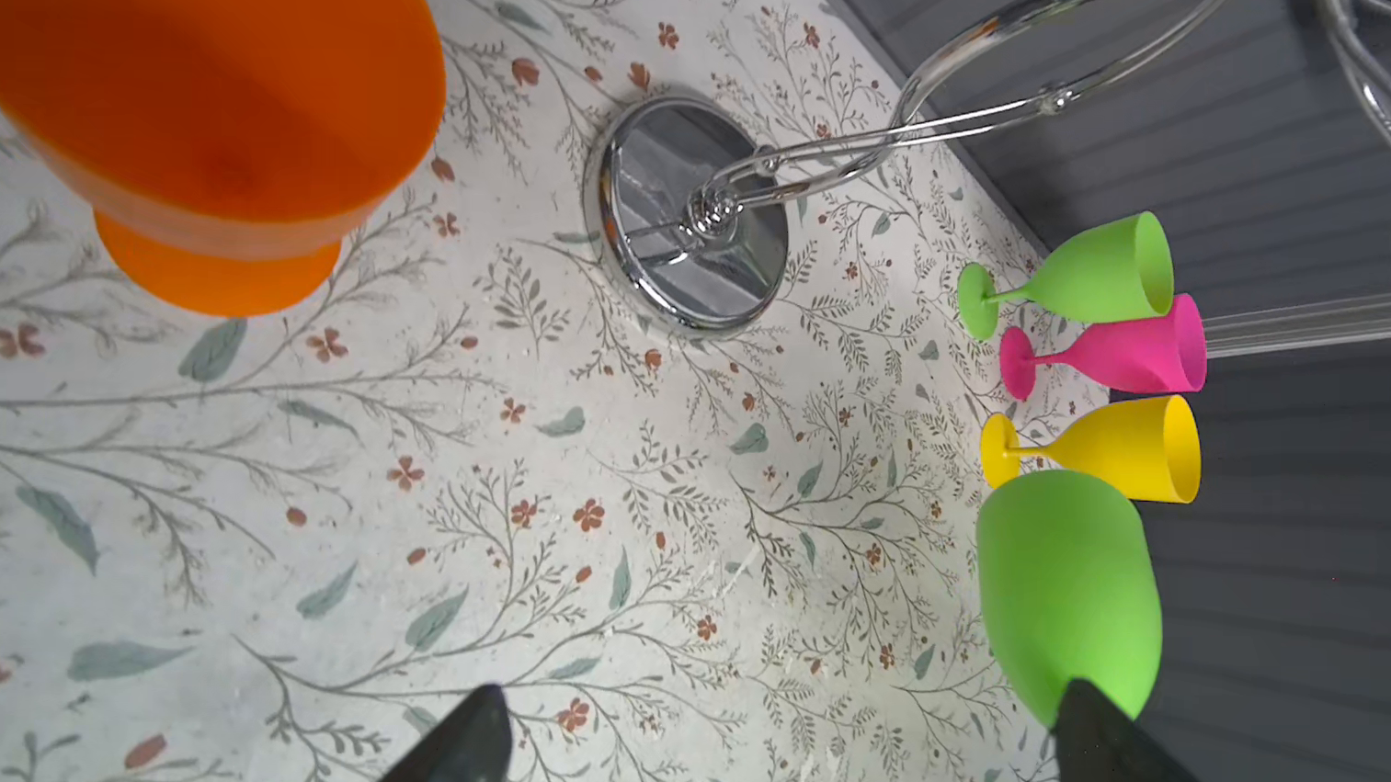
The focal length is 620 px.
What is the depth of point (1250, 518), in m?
0.738
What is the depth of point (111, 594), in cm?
22.3
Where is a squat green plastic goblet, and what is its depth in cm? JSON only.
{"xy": [1102, 278], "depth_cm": 51.0}
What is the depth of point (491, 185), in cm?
32.7
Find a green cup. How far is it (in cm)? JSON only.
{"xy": [1066, 573], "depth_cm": 27.4}
